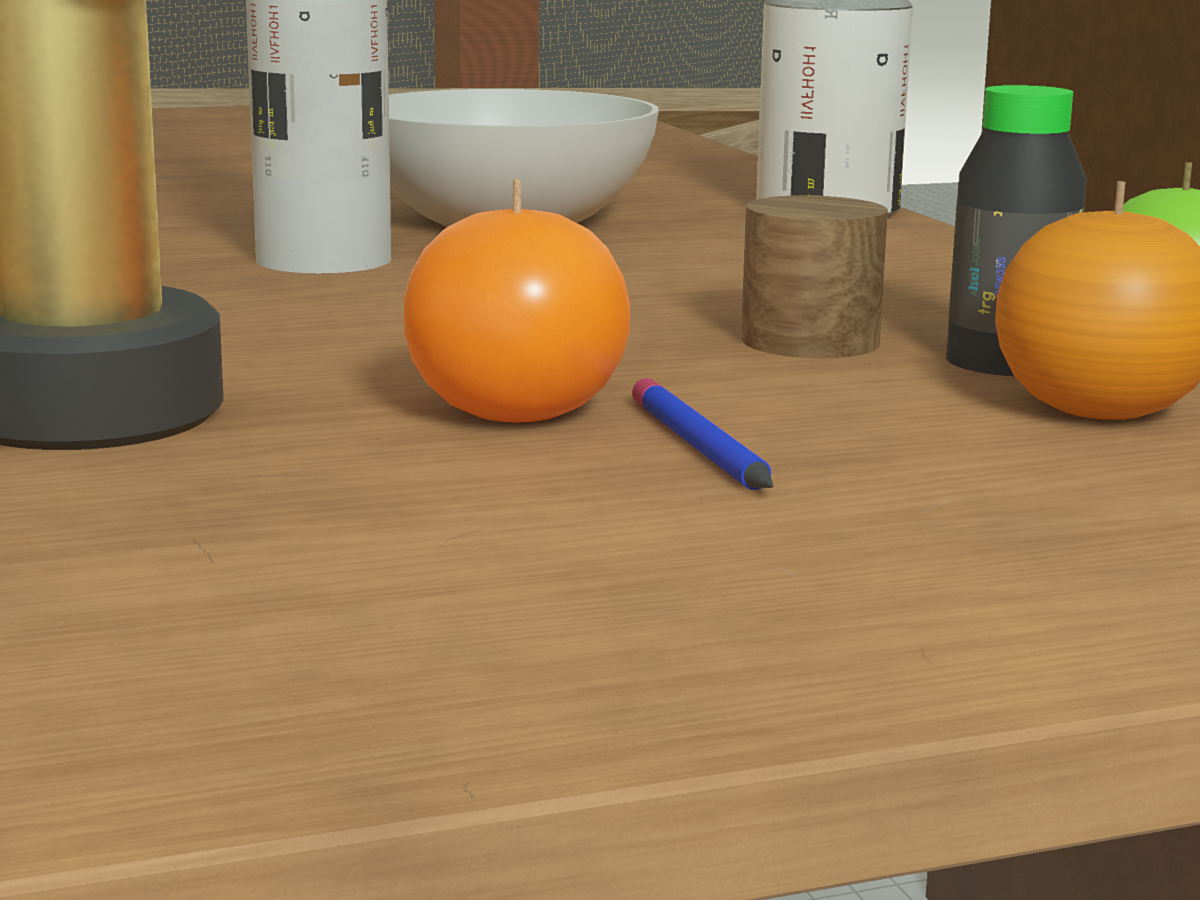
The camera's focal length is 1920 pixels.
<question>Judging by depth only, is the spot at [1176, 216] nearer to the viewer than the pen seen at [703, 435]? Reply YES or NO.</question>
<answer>NO</answer>
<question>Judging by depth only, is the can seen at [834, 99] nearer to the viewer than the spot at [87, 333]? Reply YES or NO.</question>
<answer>NO</answer>
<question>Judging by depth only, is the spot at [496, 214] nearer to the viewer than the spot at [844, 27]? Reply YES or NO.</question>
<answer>YES</answer>
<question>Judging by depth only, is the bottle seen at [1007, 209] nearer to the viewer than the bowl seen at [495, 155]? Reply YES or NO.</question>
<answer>YES</answer>
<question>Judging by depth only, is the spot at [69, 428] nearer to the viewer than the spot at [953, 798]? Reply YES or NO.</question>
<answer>NO</answer>
